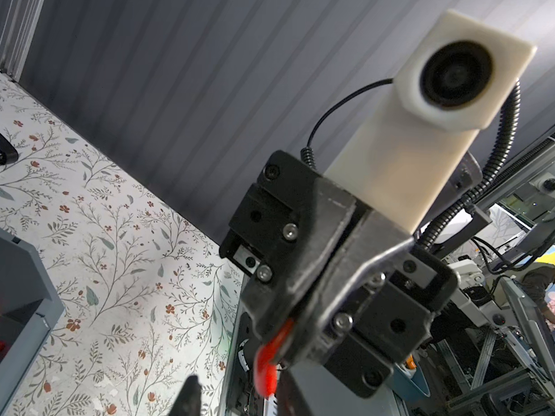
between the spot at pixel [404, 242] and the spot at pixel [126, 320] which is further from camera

spot at pixel [126, 320]

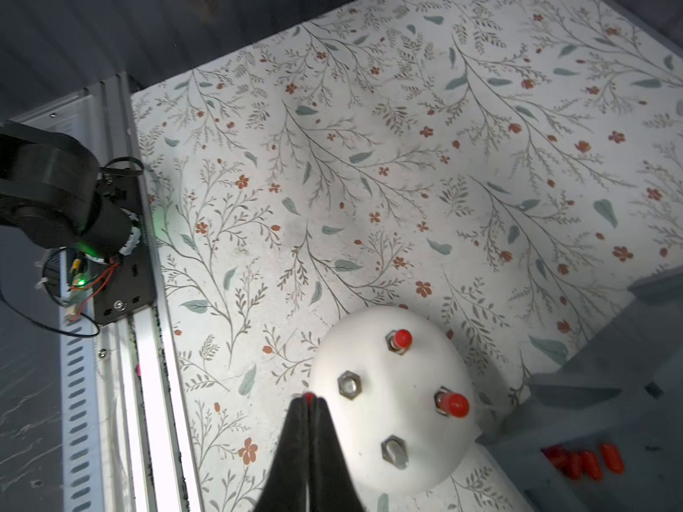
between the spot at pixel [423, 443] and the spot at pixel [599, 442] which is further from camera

spot at pixel [599, 442]

